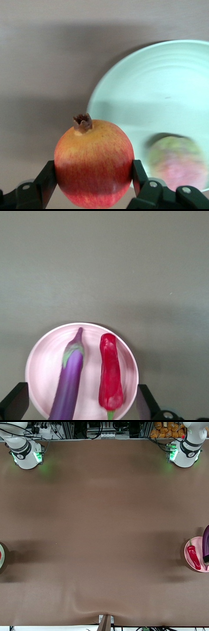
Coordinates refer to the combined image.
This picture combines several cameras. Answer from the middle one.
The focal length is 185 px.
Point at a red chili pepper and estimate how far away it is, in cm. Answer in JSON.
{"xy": [111, 372], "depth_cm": 29.9}
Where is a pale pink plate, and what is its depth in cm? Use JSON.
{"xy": [43, 370], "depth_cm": 34.3}
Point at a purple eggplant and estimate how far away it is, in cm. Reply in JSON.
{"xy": [69, 389], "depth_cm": 29.6}
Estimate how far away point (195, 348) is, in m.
0.32
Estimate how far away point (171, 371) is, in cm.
33.1
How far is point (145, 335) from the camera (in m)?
0.33
